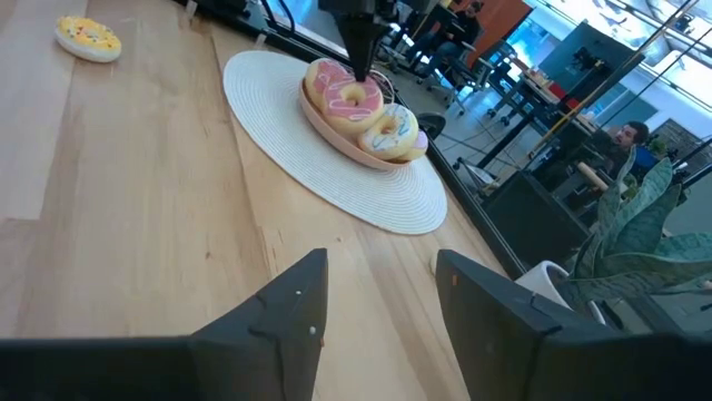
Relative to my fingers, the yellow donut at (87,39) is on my left.
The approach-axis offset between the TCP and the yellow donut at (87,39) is 24.6 centimetres.
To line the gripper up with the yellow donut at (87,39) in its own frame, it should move 24.2 centimetres left and 8.0 centimetres up.
